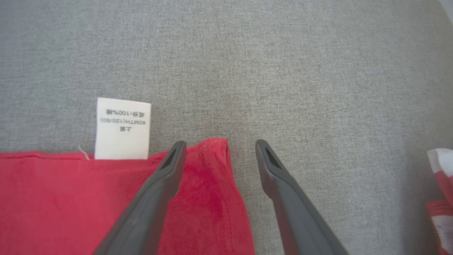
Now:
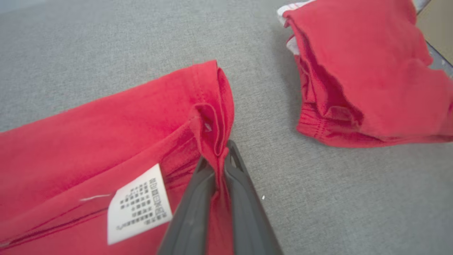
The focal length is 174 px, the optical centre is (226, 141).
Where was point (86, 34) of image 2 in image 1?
[149, 100]
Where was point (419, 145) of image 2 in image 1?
out of view
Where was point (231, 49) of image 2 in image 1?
[354, 184]
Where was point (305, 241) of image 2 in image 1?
out of view
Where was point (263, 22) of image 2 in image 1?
[399, 134]
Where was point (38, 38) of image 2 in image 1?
[73, 82]
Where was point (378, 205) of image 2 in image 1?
out of view
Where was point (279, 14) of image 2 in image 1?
[441, 166]
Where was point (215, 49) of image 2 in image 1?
[333, 178]
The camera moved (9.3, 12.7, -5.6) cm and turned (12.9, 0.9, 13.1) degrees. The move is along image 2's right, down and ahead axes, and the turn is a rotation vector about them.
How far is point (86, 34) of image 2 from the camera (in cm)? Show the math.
In image 1: (149, 100)
Lens distortion: too large to triangulate
Estimated depth ≈ 18.1 cm
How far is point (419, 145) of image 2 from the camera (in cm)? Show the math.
In image 1: out of view, so can't triangulate
Estimated depth ≈ 14.7 cm
